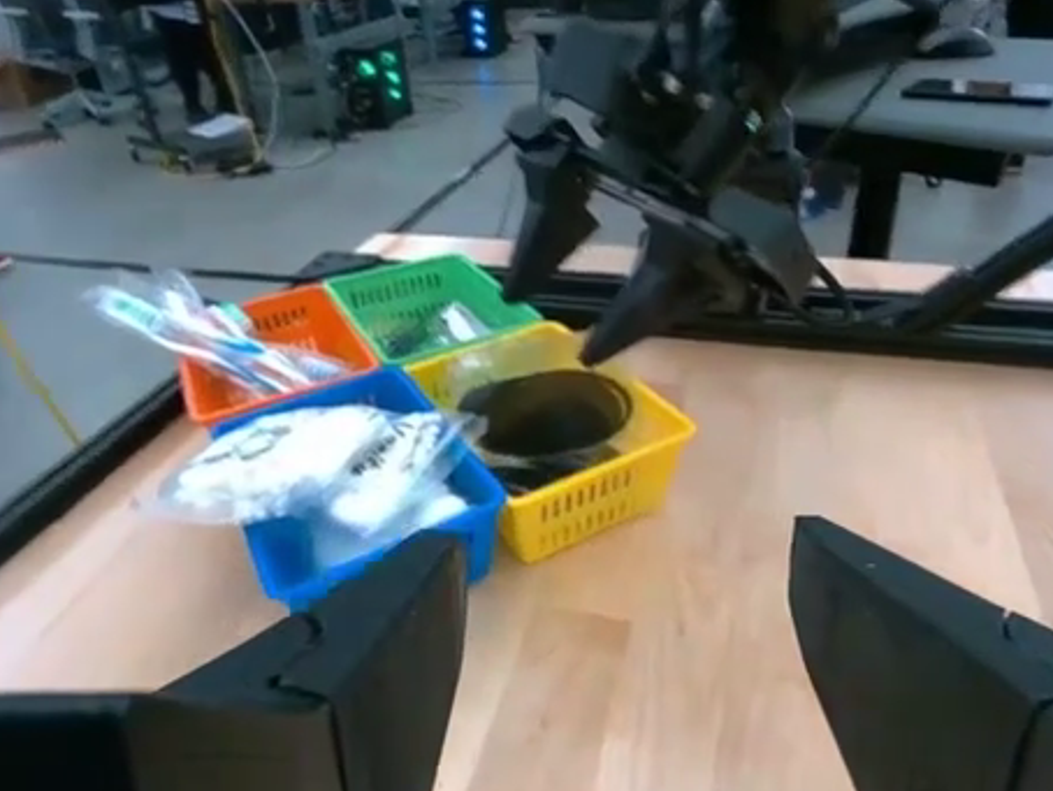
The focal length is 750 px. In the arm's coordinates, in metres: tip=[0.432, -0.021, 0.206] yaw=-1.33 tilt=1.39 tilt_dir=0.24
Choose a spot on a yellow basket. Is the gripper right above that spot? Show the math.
Yellow basket: at (606, 460)
Where the gripper would land: below the picture
Gap right in the picture ≈ 0.012 m
Gap up in the picture ≈ 0.244 m
Picture right, in the arm's axes = (cos(yaw), sin(yaw)) = (cos(-1.33), sin(-1.33)) = (0.238, -0.971)
Picture up, in the arm's axes = (-sin(yaw), cos(yaw)) = (0.971, 0.238)
Move = gap right · picture right + gap up · picture up = 0.012 · (0.238, -0.971) + 0.244 · (0.971, 0.238) = (0.240, 0.046) m
Target = tip + move = (0.432, -0.021) + (0.240, 0.046) = (0.672, 0.025) m
Length of the move = √(0.240² + 0.046²) = 0.244 m
Lined up (within 0.02 m)? 0.244 ≥ 0.02, so no
